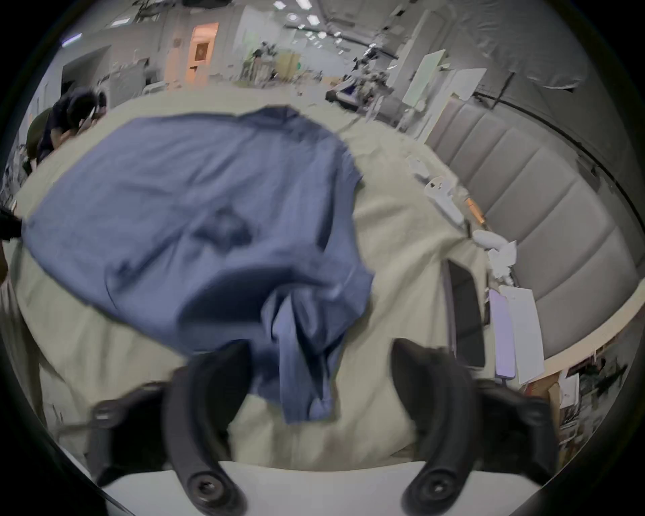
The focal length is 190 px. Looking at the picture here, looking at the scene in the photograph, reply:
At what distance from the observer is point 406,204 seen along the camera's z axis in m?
0.32

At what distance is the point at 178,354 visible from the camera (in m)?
0.10

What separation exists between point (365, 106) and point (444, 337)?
5.01m

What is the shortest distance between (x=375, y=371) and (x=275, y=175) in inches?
10.44

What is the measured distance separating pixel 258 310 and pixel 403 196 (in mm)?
327

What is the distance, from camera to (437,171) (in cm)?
54.5

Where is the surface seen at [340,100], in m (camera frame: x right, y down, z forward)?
(0.334, -3.047, 2.858)

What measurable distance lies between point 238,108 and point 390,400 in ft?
2.33

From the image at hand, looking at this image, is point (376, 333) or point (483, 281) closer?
point (376, 333)

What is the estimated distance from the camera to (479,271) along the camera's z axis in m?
0.28

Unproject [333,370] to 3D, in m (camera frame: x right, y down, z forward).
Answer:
(0.008, 0.086, 0.131)

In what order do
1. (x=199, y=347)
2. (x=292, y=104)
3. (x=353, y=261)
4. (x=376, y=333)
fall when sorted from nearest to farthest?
(x=199, y=347) → (x=376, y=333) → (x=353, y=261) → (x=292, y=104)

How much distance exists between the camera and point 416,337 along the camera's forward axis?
6.67 inches

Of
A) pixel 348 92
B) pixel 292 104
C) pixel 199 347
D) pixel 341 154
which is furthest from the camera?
pixel 348 92

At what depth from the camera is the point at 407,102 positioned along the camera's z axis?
2.51 m

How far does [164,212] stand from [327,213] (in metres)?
0.20

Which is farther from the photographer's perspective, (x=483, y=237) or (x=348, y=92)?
(x=348, y=92)

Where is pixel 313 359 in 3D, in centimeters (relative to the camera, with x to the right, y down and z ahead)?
(-0.7, 7.6, 13.1)

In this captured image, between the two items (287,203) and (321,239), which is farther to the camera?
(287,203)

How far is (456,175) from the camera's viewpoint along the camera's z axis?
0.60 meters

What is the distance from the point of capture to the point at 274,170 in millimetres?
256

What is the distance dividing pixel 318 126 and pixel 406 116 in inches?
162.47

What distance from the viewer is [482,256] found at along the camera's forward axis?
1.058 feet
